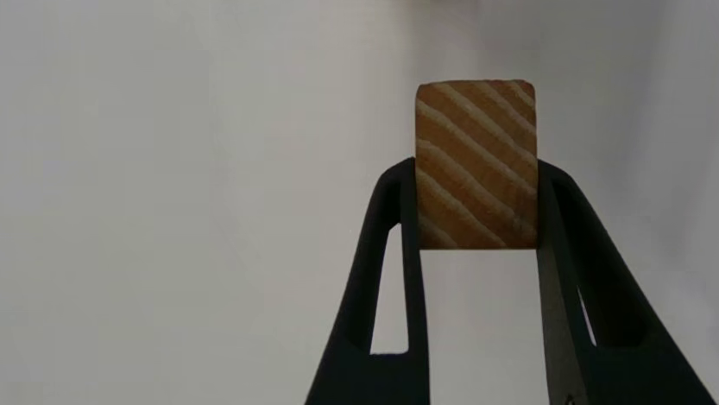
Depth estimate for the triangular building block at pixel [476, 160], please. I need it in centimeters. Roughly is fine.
Roughly 11 centimeters.

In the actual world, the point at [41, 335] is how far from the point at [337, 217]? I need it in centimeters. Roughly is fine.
Roughly 19 centimeters.

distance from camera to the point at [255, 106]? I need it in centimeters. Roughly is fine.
Roughly 22 centimeters.

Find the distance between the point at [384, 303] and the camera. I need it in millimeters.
Roughly 267 millimeters.

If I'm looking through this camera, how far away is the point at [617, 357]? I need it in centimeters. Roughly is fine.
Roughly 7 centimeters.

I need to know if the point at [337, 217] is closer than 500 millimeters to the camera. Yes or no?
Yes.

